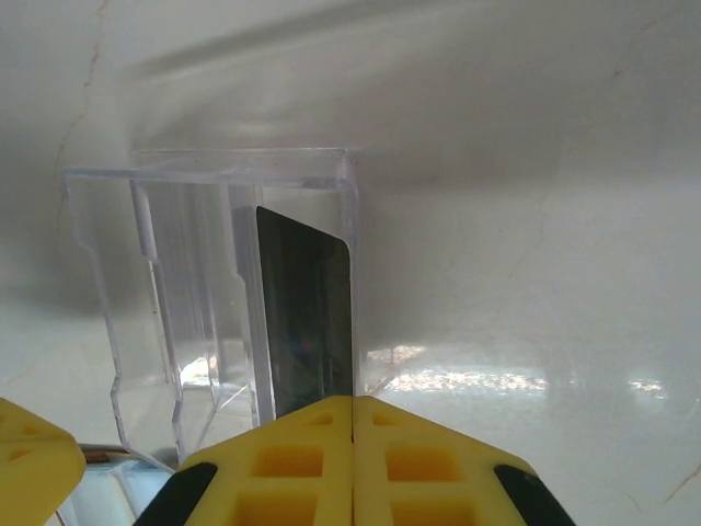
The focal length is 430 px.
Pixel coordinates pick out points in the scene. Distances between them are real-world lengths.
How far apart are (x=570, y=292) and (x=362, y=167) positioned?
0.08 metres

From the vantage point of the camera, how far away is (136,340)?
0.20 metres

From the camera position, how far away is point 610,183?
121 millimetres

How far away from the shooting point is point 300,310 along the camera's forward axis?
0.15 metres

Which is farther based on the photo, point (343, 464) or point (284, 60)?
point (284, 60)

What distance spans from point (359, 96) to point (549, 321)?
9.4 cm

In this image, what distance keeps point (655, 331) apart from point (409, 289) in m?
0.08

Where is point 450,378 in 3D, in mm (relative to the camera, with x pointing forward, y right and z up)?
(156, 37, -42)

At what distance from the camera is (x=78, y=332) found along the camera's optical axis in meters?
0.22

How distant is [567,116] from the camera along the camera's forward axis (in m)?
0.12

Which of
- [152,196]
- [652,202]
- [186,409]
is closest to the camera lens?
[652,202]

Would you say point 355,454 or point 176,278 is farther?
point 176,278

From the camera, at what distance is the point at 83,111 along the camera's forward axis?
17.4 cm

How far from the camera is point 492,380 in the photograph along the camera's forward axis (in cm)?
15.1

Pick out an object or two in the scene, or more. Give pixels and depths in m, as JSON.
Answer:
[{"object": "tray", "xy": [164, 284], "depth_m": 0.176}, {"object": "black card", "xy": [307, 318], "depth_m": 0.149}]

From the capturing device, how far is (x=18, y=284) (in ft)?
0.72

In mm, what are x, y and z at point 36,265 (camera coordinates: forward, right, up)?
(211, -155, -1)

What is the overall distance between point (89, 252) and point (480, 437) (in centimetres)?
18.6
